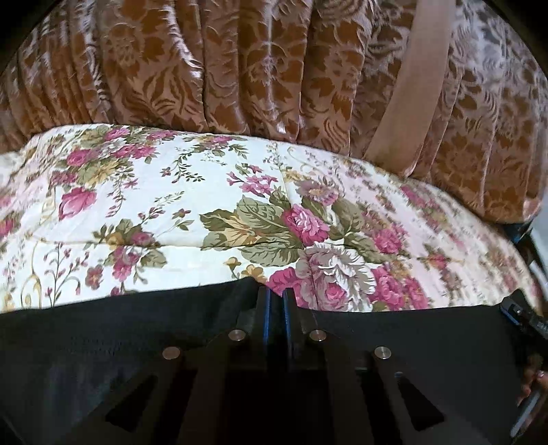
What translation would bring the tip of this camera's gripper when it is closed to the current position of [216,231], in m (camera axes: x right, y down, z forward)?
(-0.044, -0.039, 0.031)

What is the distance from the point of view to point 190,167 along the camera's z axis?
0.735 feet

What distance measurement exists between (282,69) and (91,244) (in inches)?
14.60

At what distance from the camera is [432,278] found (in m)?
0.191

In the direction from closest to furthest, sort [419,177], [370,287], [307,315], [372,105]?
[307,315] → [370,287] → [372,105] → [419,177]

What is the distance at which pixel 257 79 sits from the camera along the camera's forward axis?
28.6 centimetres

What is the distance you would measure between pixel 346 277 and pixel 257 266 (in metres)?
0.071

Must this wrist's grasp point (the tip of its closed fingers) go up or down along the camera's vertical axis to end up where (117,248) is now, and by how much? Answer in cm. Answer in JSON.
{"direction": "up", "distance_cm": 2.7}

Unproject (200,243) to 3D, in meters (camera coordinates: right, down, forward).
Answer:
(-0.053, 0.004, 0.150)

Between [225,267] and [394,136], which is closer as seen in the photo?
[225,267]

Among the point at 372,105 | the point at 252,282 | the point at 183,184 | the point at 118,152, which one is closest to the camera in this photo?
the point at 252,282

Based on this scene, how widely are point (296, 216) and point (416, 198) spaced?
303 mm

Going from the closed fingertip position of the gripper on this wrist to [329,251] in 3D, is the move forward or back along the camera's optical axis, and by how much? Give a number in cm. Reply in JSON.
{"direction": "forward", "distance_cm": 4.7}

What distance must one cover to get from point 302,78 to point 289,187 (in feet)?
0.802

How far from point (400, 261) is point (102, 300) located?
0.261m

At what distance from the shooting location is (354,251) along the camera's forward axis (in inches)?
7.22

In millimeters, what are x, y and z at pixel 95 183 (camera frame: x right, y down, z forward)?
(-212, -65, 179)

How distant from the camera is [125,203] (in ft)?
0.540

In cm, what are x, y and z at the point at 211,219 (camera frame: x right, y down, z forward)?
(-5.1, -1.5, 17.1)

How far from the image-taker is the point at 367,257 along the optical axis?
0.183 metres

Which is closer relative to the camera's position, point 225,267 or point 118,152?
point 225,267

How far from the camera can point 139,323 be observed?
94 millimetres

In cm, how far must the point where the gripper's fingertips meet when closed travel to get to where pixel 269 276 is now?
1.6

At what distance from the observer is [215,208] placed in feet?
0.594

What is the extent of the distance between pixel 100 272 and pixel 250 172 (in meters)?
0.194

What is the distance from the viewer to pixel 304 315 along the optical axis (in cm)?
9.4

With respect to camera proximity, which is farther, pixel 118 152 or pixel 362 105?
pixel 362 105
